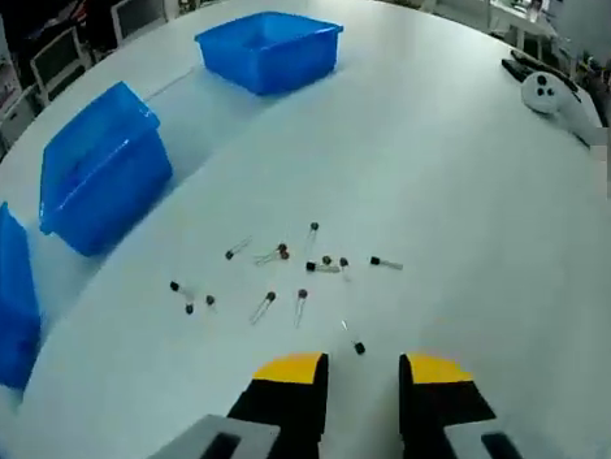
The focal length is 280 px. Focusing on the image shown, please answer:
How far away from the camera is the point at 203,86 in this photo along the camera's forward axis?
0.30 m

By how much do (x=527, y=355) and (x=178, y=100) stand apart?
16.14 inches

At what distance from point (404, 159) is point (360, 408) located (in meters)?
0.18

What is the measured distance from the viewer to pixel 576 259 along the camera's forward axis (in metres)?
0.14

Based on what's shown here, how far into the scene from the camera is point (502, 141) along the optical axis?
0.693 feet

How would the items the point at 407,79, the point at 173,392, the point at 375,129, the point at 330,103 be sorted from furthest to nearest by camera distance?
1. the point at 407,79
2. the point at 330,103
3. the point at 375,129
4. the point at 173,392

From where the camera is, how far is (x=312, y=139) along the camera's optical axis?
0.22 meters

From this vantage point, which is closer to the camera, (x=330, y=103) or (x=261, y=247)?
(x=261, y=247)

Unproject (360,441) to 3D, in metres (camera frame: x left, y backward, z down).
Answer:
(-0.022, -0.105, 0.106)

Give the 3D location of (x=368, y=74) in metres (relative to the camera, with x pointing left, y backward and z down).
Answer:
(-0.067, -0.280, -0.183)

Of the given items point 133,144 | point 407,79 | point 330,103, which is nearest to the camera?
point 133,144

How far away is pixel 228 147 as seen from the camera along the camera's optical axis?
0.729 ft

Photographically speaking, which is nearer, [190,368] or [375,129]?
[190,368]

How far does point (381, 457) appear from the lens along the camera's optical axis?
0.324 ft

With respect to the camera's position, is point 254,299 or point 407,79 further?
point 407,79

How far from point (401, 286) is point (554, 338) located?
0.12 meters

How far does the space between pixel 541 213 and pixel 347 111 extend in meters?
0.20

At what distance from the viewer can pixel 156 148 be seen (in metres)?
0.18

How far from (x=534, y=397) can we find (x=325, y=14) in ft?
2.24

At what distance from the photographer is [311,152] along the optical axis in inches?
8.25

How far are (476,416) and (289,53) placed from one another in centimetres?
30.2

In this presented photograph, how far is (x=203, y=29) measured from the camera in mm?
481

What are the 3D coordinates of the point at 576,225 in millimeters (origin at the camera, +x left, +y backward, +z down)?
(-236, -153, -4)
